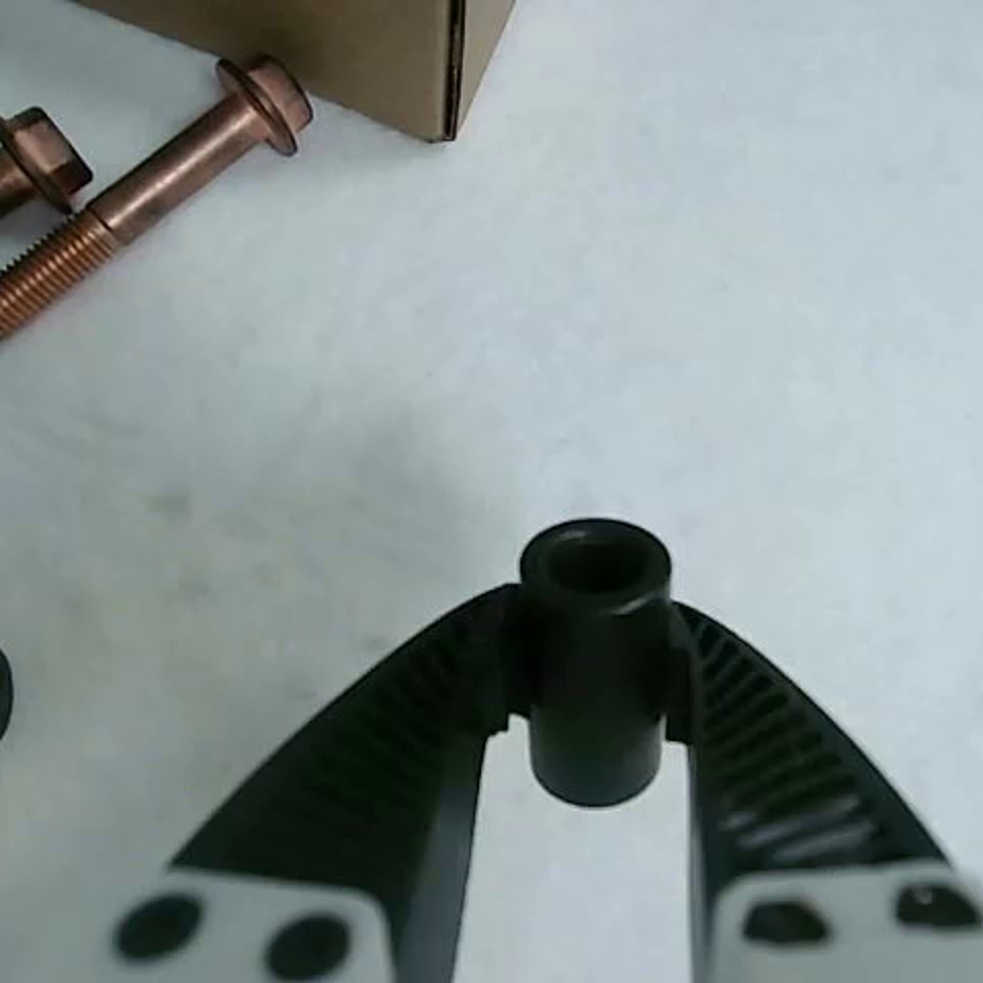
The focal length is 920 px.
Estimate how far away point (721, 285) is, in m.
0.213
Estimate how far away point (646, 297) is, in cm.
20.8
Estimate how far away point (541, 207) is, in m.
0.208
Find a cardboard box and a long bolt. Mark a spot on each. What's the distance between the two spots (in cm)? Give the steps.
Cardboard box: at (402, 62), depth ≈ 18.4 cm
Long bolt: at (265, 107), depth ≈ 18.2 cm
Gap across the image ≈ 2.8 cm
Depth gap = 18.4 − 18.2 = 0.2 cm
Total distance = √(gap across the image² + depth gap²) = √(2.8² + 0.2²) = 2.8 cm
